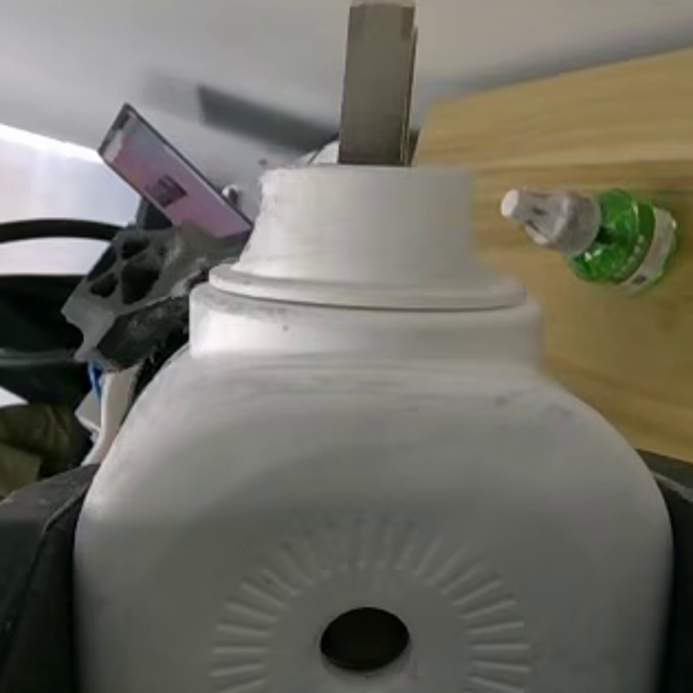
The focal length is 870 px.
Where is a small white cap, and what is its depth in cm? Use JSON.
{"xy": [557, 218], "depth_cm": 37.9}
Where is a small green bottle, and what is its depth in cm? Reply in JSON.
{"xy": [617, 238], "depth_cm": 39.2}
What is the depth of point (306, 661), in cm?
7.8
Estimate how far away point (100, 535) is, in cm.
7.6
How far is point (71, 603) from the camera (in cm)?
8.0
